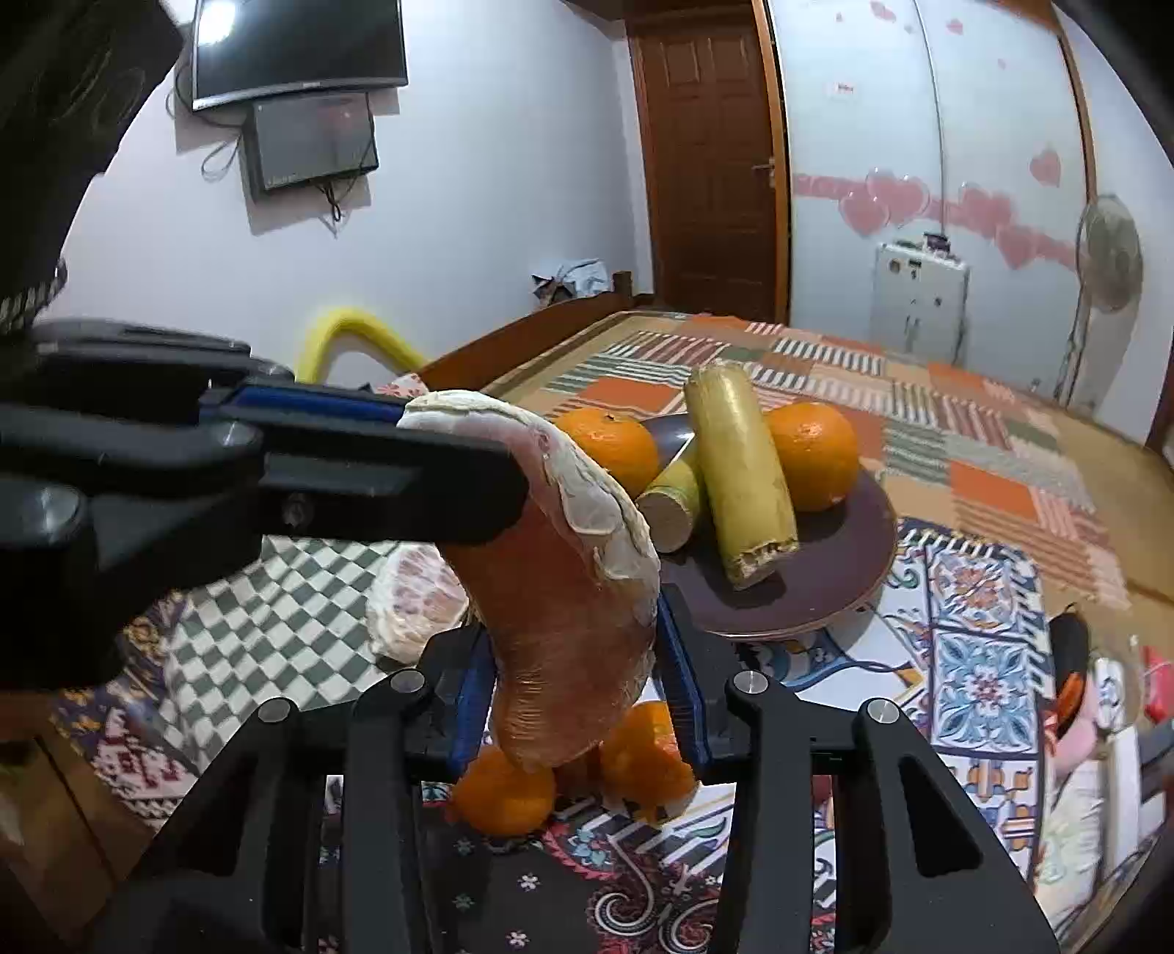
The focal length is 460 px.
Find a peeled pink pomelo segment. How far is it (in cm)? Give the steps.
Location: (564, 588)
Edge pixels: (465, 588), (648, 533)
Size in pixels = √((648 - 465)² + (588 - 533)²) = 191 px
Real size ≈ 4.0 cm
Depth = focal length · real size / size in pixels = 460 · 4.0 / 191 = 9.6 cm
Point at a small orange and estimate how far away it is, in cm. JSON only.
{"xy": [817, 448], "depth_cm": 20.7}
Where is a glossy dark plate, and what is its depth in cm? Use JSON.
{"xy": [841, 561], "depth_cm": 19.6}
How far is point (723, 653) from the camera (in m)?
0.09
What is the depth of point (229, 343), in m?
0.08
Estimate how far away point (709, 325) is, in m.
1.18
